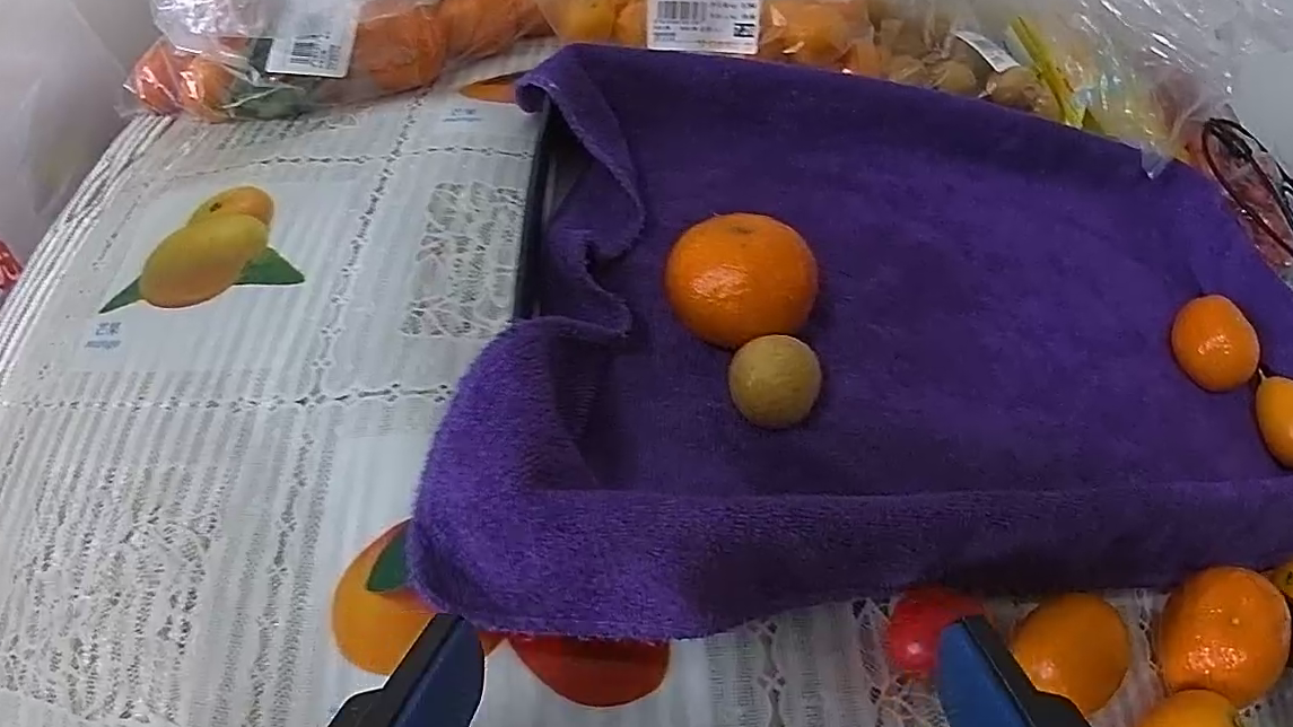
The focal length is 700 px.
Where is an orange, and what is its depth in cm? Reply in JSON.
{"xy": [739, 279], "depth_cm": 18.0}
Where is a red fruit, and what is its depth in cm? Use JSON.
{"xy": [927, 611], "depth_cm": 15.0}
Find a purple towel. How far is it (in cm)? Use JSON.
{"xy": [1008, 427], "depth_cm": 20.6}
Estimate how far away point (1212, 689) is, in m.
0.143
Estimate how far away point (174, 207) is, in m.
0.209
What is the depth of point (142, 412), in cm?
16.0
